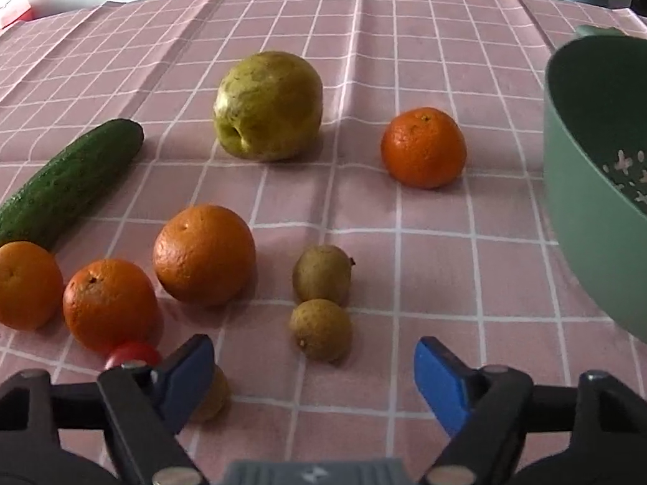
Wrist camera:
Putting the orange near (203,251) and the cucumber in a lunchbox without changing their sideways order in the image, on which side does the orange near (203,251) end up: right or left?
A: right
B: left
A
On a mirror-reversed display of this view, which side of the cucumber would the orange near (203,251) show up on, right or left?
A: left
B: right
A
